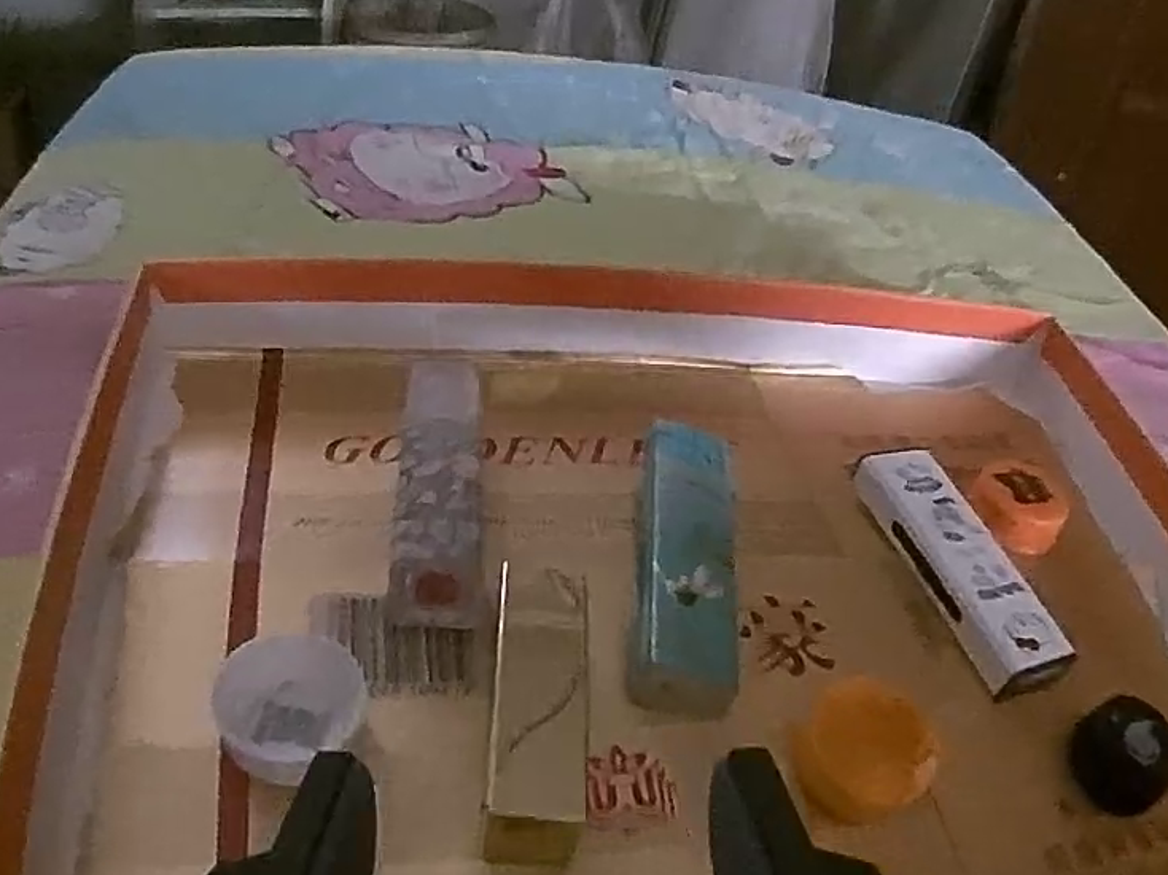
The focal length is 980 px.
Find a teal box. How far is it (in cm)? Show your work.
Location: (685, 563)
Endpoints: (634, 568), (736, 572)
Apparent span = sqrt((736 - 634)^2 + (572 - 568)^2) = 102 px
Physical span ≈ 2.4 cm
Depth = focal length * physical span / apparent span = 980 * 2.4 / 102 = 23.1 cm
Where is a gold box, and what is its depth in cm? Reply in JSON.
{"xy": [538, 723], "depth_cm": 18.3}
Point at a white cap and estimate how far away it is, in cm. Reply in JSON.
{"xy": [288, 705], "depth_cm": 18.5}
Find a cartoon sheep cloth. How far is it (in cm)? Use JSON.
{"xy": [435, 158], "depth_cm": 40.5}
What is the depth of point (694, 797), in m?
0.195
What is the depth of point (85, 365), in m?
0.270
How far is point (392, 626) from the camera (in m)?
0.214
